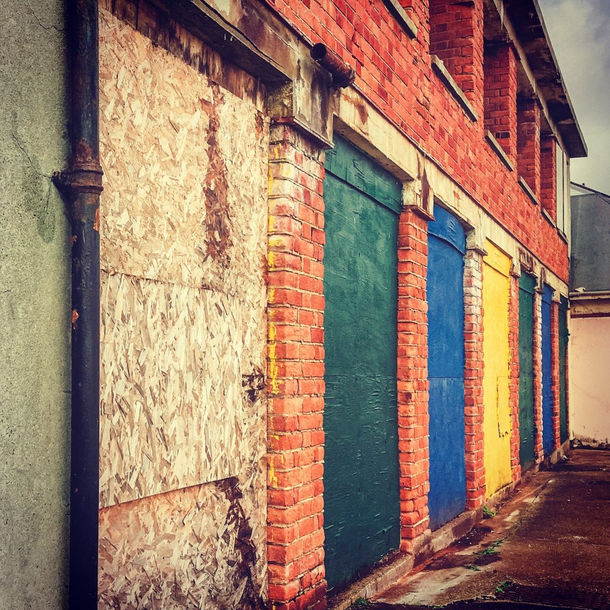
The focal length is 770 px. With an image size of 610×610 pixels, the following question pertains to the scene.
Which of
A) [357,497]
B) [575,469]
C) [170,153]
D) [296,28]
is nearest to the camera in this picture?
[170,153]

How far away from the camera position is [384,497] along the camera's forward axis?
5406mm

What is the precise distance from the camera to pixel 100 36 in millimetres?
2727

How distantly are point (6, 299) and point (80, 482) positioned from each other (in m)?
0.62

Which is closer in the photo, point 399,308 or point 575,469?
point 399,308

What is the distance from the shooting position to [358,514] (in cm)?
494

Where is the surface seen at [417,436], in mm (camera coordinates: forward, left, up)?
(5828, -850, -989)

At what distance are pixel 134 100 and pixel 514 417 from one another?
26.6 feet

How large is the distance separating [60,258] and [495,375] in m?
7.33

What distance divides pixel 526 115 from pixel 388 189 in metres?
7.53

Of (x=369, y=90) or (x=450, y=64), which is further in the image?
(x=450, y=64)

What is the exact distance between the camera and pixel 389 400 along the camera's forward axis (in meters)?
5.57

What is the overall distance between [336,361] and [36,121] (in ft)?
8.65

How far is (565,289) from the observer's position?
53.4ft

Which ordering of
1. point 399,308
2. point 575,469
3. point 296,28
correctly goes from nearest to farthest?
point 296,28, point 399,308, point 575,469

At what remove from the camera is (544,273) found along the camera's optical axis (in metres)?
13.2

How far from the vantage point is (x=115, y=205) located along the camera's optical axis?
2.79 meters

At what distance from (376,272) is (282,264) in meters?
1.64

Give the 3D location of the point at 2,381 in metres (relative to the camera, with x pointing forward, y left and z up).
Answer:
(2.25, 0.88, -0.22)

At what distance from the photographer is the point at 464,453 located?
7.79 metres

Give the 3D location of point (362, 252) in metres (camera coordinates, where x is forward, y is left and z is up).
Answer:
(5.13, -0.38, 0.35)

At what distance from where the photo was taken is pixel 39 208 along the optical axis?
2400 millimetres
